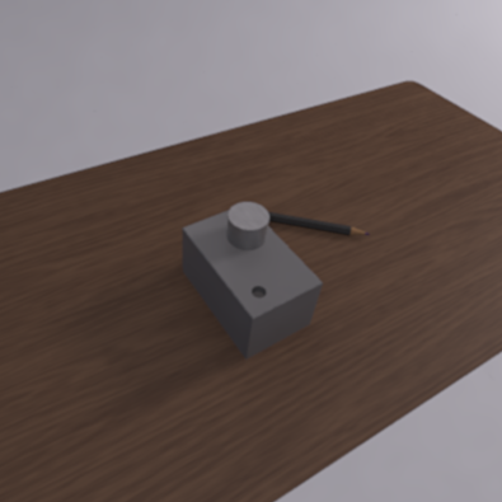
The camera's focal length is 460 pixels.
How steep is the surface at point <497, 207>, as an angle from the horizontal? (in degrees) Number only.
0

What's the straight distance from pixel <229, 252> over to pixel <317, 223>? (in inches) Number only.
3.7

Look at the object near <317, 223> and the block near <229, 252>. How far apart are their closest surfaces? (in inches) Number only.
1.0

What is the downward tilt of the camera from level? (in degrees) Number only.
47

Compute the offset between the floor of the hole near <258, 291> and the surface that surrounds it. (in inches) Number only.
0.2

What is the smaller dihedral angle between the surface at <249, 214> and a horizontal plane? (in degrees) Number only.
0

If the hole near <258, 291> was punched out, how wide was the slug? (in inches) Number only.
0.3

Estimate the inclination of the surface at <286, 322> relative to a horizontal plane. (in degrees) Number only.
90

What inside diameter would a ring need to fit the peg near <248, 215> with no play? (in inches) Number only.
0.9

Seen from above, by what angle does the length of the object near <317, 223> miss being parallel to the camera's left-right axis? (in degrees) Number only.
9

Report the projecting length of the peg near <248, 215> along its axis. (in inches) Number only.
0.6

